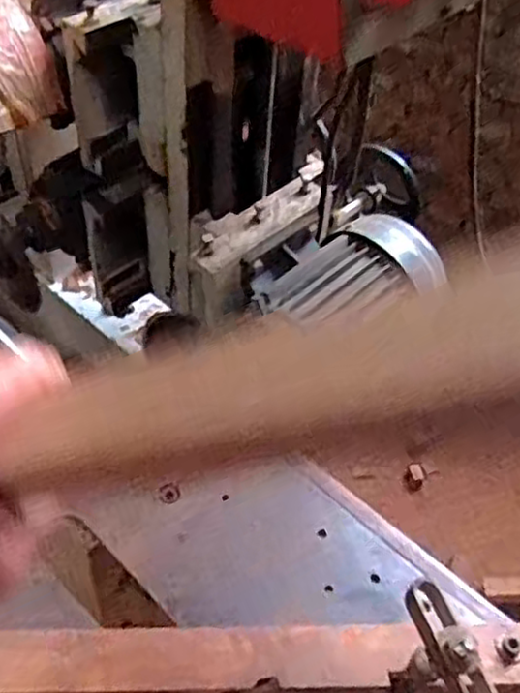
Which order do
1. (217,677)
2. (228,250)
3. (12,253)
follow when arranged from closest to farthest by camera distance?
(217,677)
(228,250)
(12,253)

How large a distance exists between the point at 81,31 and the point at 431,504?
3.686 ft

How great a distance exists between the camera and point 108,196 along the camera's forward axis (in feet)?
2.866

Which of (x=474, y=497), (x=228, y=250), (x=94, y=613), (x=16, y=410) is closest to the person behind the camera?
(x=16, y=410)

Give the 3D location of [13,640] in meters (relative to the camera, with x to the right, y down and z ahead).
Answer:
(-0.166, 0.195, 0.495)

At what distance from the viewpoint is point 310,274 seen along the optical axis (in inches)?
32.32

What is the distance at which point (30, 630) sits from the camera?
501 mm

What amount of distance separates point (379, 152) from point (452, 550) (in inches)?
32.44

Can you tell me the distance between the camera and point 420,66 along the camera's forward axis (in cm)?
200.6

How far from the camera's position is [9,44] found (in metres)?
0.682

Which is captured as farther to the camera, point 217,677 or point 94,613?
point 94,613

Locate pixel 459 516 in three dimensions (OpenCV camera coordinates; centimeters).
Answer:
(39.6, 33.4, 145.1)

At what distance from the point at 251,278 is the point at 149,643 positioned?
44.2 centimetres

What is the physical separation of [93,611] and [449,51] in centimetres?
181.7

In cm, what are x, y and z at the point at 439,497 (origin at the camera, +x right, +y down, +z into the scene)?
(35.7, 29.7, 145.4)

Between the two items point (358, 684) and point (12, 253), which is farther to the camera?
point (12, 253)

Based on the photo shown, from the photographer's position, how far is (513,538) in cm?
142.7

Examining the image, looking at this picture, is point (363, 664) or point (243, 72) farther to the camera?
point (243, 72)

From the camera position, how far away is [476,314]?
2306mm

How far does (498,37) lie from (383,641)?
184.2 centimetres

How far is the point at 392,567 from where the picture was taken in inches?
22.76

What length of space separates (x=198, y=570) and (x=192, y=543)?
2.3 centimetres

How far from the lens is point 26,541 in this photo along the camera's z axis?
292mm
